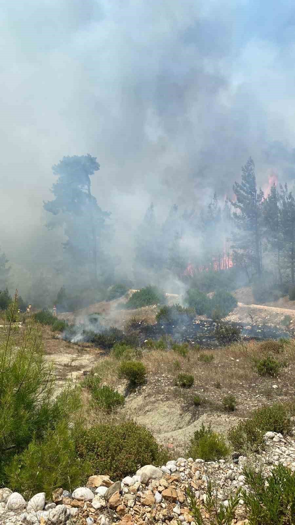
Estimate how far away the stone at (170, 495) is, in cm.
325.0
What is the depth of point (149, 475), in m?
3.701
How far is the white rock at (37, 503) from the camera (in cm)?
274.0
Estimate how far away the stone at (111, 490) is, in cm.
320.1
